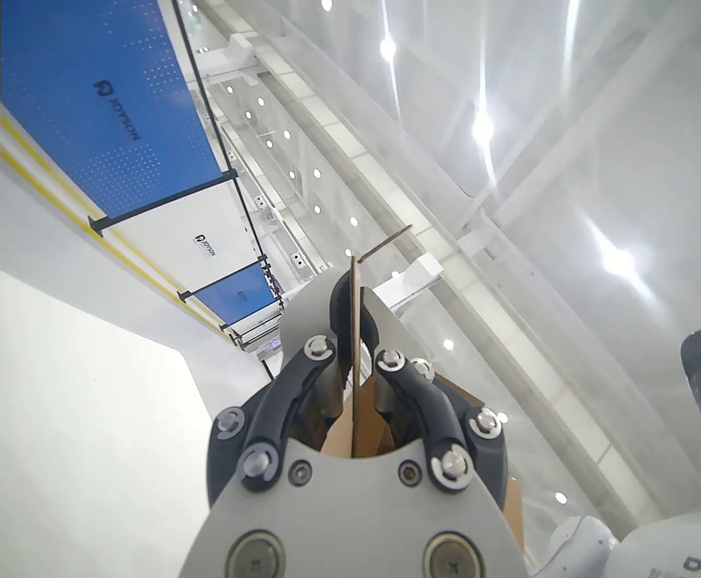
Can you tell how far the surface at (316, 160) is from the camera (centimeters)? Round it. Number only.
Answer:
662
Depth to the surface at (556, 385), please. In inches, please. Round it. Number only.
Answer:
169
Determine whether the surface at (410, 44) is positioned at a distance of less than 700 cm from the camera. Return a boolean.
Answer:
True
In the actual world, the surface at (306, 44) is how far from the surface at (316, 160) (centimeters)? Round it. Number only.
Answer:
231
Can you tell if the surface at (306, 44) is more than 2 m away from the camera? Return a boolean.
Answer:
True
